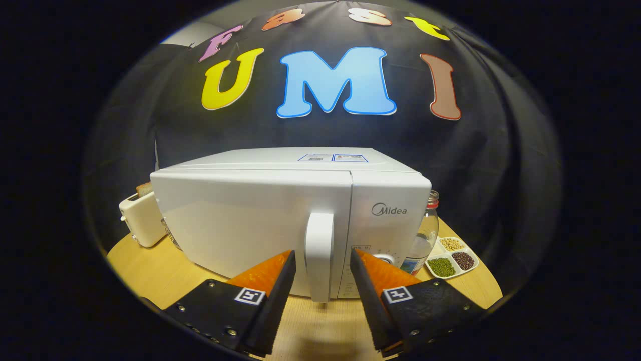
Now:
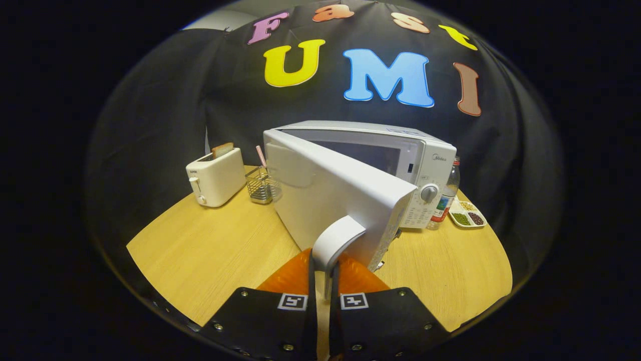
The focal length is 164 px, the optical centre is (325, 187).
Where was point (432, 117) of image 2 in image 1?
[397, 126]
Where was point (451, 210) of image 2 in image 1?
[430, 257]
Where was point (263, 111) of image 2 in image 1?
[201, 137]
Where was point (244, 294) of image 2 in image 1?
on the gripper
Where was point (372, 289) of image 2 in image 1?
on the gripper
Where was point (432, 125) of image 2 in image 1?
[397, 138]
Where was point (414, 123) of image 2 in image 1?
[372, 138]
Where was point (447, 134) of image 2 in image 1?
[418, 148]
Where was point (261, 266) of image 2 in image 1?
out of view
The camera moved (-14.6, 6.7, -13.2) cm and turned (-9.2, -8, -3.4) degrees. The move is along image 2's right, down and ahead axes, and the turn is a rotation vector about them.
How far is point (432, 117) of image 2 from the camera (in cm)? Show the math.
Match in image 1: (397, 126)
Lens distortion: too large to triangulate
Estimated depth ~ 47.3 cm
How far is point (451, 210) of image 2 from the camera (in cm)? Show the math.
Match in image 1: (430, 257)
Lens distortion: too large to triangulate
Estimated depth ~ 40.5 cm
